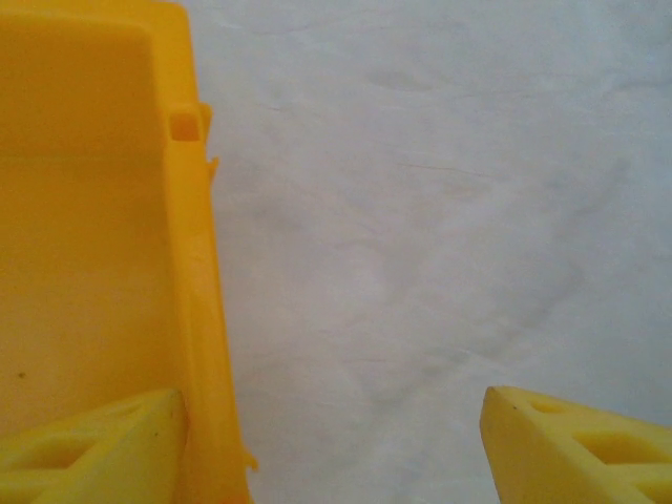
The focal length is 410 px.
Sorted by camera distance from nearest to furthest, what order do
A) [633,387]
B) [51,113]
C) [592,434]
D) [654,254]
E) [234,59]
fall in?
[592,434]
[51,113]
[234,59]
[633,387]
[654,254]

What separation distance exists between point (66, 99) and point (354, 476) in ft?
0.573

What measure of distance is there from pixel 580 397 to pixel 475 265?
0.098 m

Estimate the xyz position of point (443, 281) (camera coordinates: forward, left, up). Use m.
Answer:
(0.210, -0.058, -0.015)

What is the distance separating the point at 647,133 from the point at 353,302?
0.882 ft

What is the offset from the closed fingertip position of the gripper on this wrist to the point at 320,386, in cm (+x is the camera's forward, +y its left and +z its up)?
(8.5, 0.5, -2.3)

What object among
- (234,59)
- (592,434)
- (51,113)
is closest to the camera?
(592,434)

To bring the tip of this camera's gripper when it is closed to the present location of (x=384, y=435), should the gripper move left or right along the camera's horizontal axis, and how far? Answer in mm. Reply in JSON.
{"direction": "right", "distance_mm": 24}

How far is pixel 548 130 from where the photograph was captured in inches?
10.22

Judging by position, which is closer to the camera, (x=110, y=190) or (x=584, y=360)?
(x=110, y=190)

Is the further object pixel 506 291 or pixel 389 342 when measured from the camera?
pixel 506 291

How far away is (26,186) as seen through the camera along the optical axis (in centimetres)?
14.1

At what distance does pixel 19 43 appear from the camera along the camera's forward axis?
10.3 cm

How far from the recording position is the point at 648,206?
283 millimetres

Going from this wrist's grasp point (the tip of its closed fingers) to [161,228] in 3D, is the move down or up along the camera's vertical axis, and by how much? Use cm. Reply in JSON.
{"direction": "up", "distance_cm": 4.5}

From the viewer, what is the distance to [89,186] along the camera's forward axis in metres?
0.146

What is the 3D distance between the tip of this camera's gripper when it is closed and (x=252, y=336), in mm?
85

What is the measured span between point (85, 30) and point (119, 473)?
0.101 metres

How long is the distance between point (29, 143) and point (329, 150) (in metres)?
0.120

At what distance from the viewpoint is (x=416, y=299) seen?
0.665ft

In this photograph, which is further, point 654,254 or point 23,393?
point 654,254

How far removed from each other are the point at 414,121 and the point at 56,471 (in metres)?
0.211

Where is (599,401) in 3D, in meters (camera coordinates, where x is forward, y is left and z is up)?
(0.234, -0.154, -0.085)

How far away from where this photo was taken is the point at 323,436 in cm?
17.5

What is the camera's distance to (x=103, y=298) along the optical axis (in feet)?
0.470

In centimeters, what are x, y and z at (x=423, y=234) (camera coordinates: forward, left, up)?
(21.1, -4.8, 1.0)

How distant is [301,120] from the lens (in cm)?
19.8
